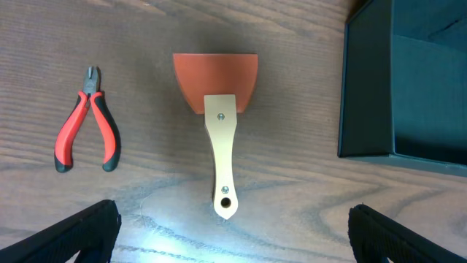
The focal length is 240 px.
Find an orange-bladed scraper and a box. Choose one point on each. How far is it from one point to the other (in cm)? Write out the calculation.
Orange-bladed scraper: pixel (216, 76), depth ≈ 26.3 cm
Box: pixel (403, 128), depth ≈ 29.7 cm
Gap in the image plane ≈ 24.1 cm
Depth gap = 29.7 - 26.3 = 3.4 cm
Distance = √(gap in the image plane² + depth gap²) = √(24.1² + 3.4²) = 24.3 cm
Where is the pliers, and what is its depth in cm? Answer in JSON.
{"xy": [90, 95], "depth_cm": 24.1}
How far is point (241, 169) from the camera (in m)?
0.262
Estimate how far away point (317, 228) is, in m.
0.265
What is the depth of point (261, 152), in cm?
26.8
